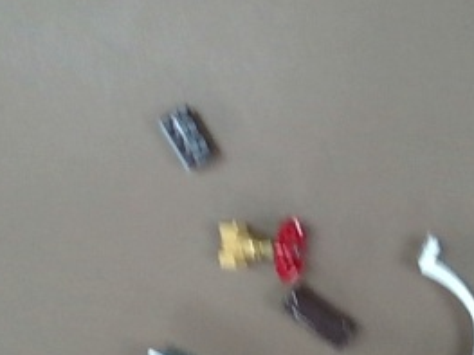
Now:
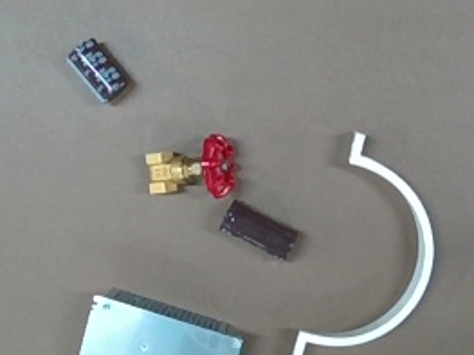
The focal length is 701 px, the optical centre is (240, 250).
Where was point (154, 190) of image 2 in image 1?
[223, 261]
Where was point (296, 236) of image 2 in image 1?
[354, 326]
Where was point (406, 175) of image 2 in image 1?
[473, 287]
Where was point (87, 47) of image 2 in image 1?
[180, 112]
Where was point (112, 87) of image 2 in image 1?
[198, 154]
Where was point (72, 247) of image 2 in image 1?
[136, 299]
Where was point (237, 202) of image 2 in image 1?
[302, 284]
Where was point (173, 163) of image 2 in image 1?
[246, 239]
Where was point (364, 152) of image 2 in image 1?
[436, 260]
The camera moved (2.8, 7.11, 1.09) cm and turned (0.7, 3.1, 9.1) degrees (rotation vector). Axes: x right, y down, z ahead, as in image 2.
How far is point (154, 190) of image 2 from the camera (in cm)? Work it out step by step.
Match in image 1: (223, 261)
Lens distortion: small
Without the rotation = (223, 261) rotated by (-0.7, -3.1, -9.1) degrees = (188, 275)
Shift in y = 275 - 190 = 85 px
Pixels from centre = 275 - 250 = 25 px
Depth = (focal length · move down - pixels from centre · move ahead) / shift = (701 · 7.11 - 25 · 1.09) / 85 = (4984.11 - 27.25) / 85 = 4956.86 / 85 = 58.3 cm
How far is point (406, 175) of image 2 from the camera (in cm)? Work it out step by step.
Match in image 1: (473, 287)
Lens distortion: small
Without the rotation = (473, 287) rotated by (-0.7, -3.1, -9.1) degrees = (435, 261)
Shift in y = 261 - 175 = 86 px
Pixels from centre = 261 - 250 = 11 px
Depth = (focal length · move down - pixels from centre · move ahead) / shift = (701 · 7.11 - 11 · 1.09) / 86 = (4984.11 - 11.99) / 86 = 4972.12 / 86 = 57.8 cm
